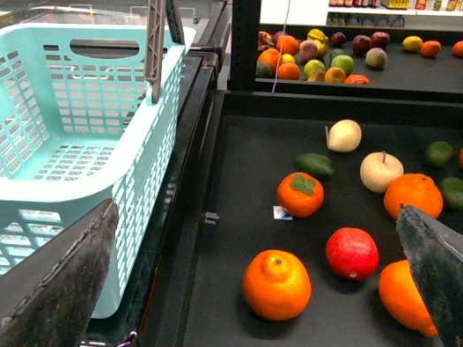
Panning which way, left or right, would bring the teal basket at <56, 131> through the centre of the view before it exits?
left
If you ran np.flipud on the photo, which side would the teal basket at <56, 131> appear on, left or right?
left
